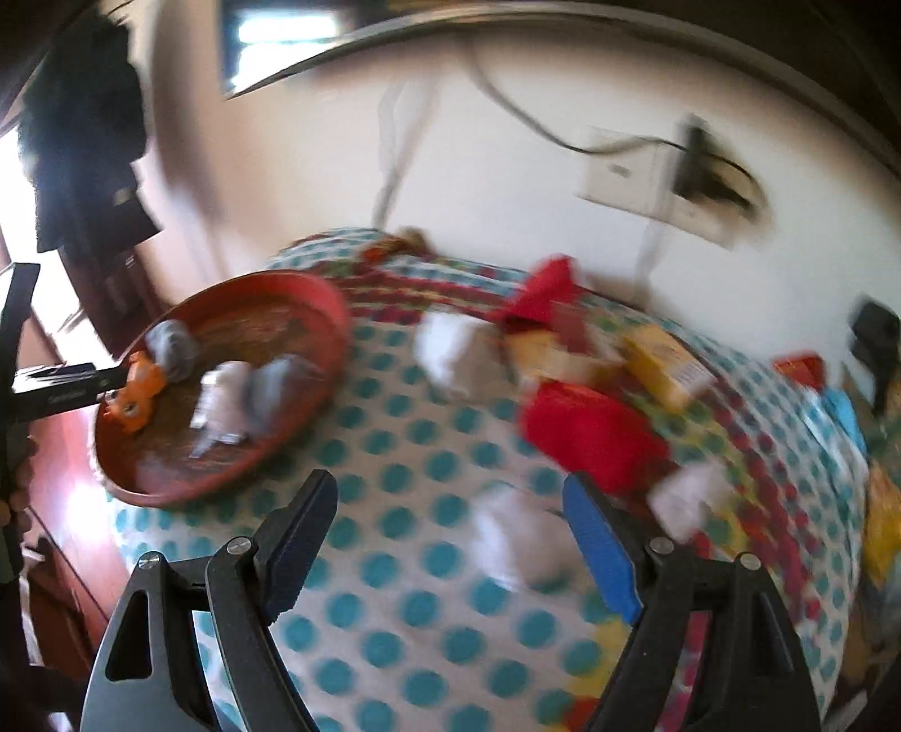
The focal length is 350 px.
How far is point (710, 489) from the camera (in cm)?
16.1
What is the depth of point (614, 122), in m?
0.243
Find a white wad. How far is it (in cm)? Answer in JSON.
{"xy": [456, 360], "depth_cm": 25.0}
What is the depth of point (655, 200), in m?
0.271
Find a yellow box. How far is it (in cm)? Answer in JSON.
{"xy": [664, 360], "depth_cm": 26.3}
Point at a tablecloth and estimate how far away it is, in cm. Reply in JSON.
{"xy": [394, 450], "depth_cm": 24.8}
